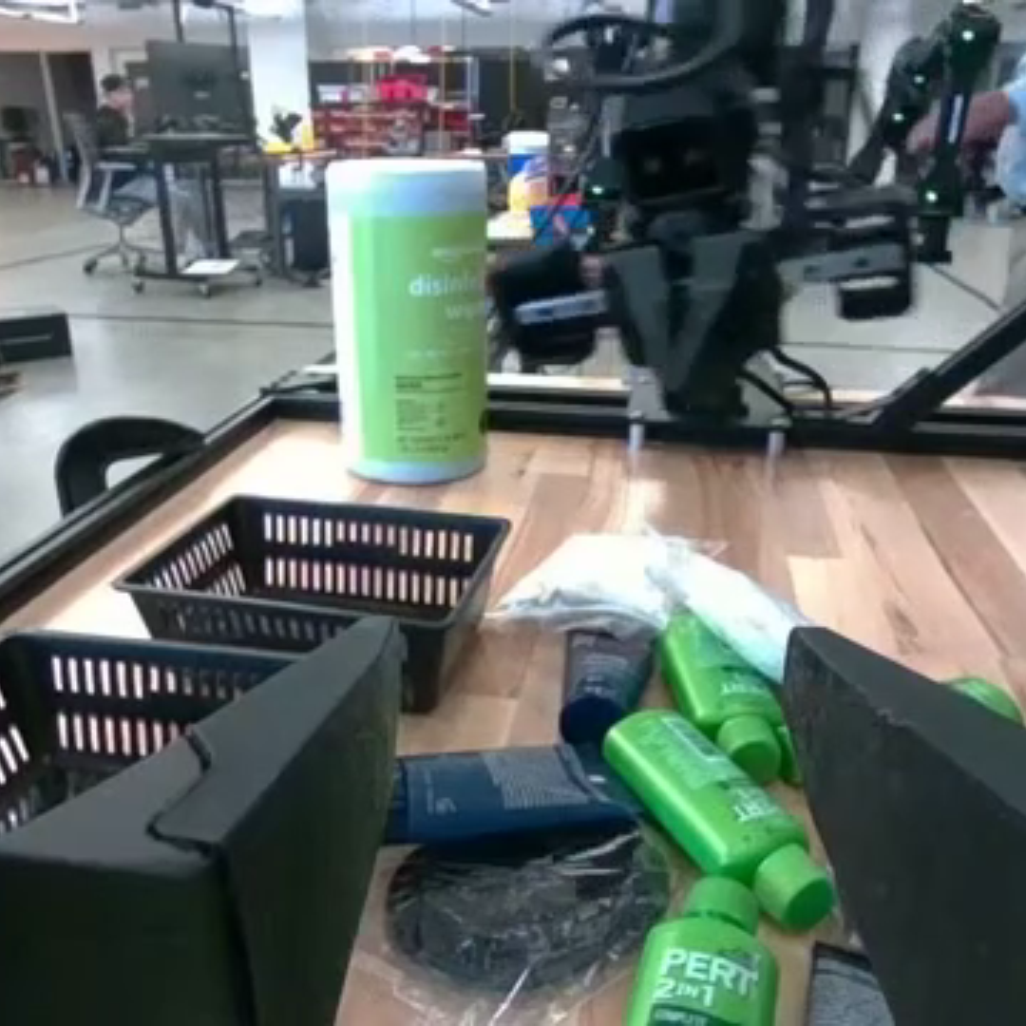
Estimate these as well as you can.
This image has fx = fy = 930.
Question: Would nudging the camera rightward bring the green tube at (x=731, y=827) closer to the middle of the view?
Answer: Yes.

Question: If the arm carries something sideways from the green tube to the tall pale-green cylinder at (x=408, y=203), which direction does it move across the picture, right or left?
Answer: Left.

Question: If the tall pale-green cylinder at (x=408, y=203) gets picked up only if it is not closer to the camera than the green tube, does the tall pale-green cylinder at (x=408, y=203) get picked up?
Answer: Yes.

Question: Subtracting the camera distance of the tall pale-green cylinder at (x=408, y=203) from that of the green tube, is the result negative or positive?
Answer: Negative.

